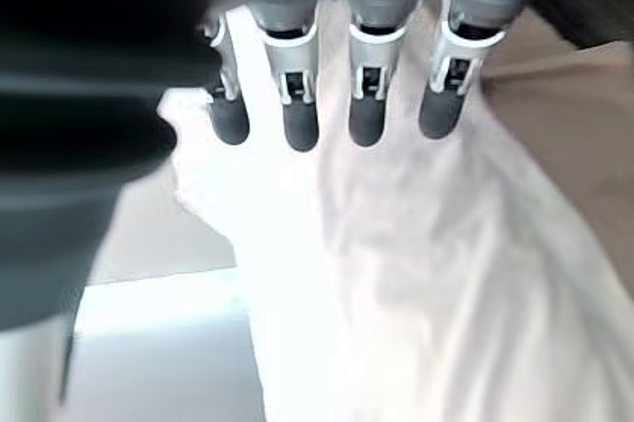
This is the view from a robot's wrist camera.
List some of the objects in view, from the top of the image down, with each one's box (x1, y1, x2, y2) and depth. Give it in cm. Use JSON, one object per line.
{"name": "black plastic part", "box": [419, 86, 465, 139], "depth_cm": 15.2}
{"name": "black plastic part", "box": [209, 95, 251, 145], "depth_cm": 15.6}
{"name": "black plastic part", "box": [348, 97, 386, 147], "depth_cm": 16.7}
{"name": "black plastic part", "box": [283, 101, 319, 153], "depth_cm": 16.9}

